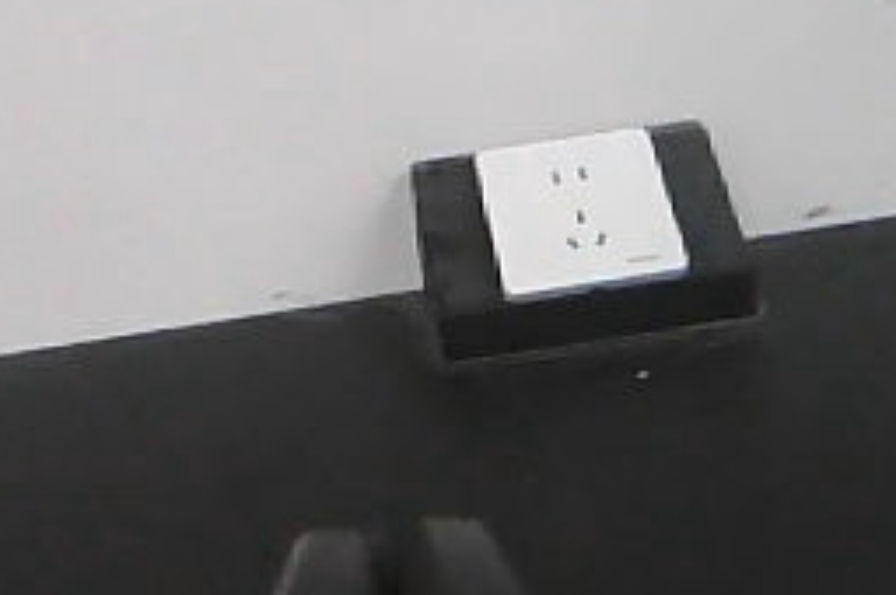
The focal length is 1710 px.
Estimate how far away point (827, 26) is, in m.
0.832
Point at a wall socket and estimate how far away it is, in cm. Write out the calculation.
Position in the image: (579, 208)
Edges: (492, 228), (668, 198)
Apparent size = √((668 − 492)² + (228 − 198)²) = 179 px
True size ≈ 8.4 cm
Distance = focal length × true size ÷ apparent size = 1710 × 8.4 ÷ 179 = 80.2 cm
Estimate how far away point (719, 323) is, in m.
0.774
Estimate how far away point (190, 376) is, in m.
0.787
